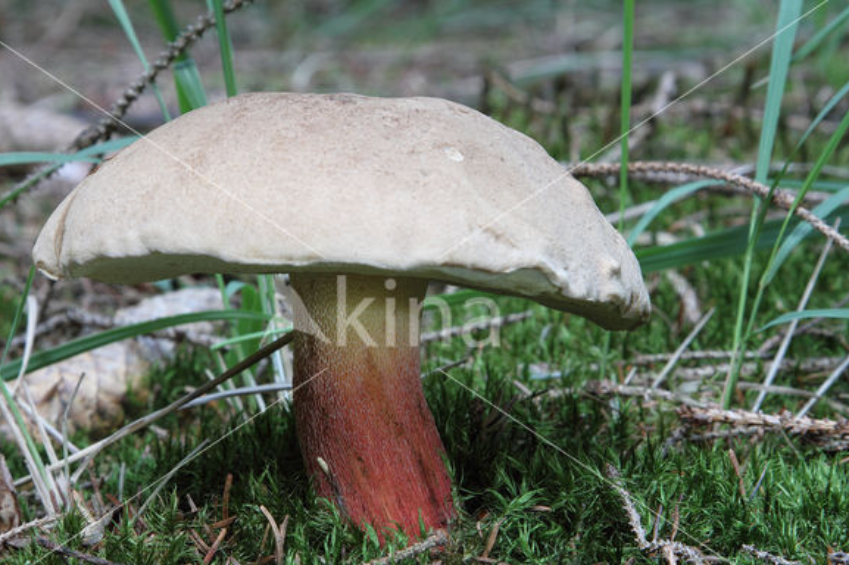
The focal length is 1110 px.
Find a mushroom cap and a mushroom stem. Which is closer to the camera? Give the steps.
Mushroom cap: at (346, 203), depth ≈ 19.2 cm
Mushroom stem: at (368, 400), depth ≈ 23.4 cm
Comparison: 19.2 < 23.4
Closer: mushroom cap
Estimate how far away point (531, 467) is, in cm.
24.6
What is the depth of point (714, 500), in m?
0.240
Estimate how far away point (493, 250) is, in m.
0.193
